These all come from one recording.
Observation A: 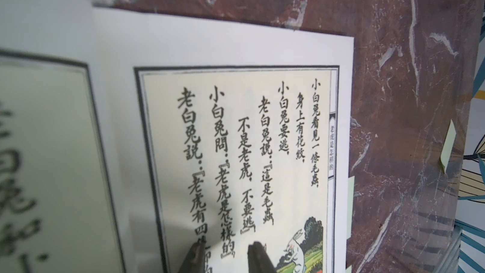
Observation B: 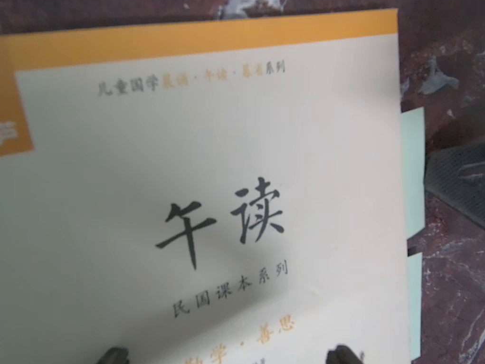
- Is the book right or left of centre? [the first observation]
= left
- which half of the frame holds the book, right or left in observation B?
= left
